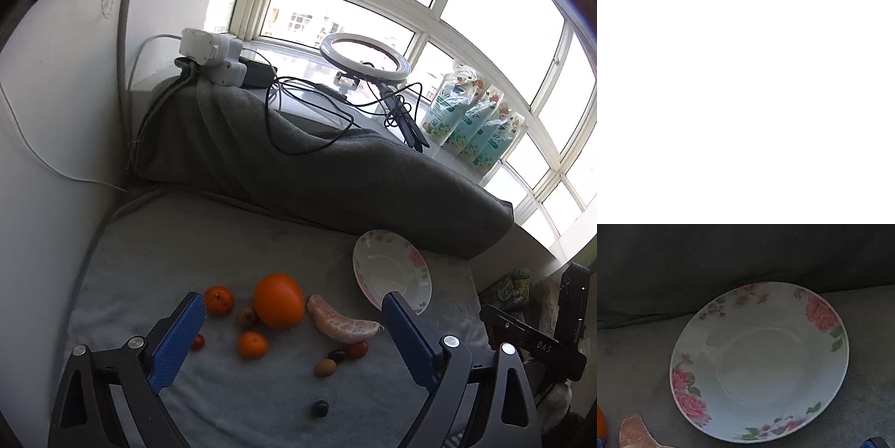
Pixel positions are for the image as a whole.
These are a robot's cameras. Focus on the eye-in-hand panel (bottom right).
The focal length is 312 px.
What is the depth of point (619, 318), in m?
0.432
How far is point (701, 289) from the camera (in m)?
0.361
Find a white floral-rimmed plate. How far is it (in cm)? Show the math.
Location: (759, 361)
Edges: (680, 411), (837, 314)
Size in the image = √((837 − 680)² + (411 − 314)²) = 185 px
True size ≈ 17.8 cm
Distance = focal length × true size / size in the image = 312 × 17.8 / 185 = 30.0 cm
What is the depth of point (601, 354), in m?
0.417
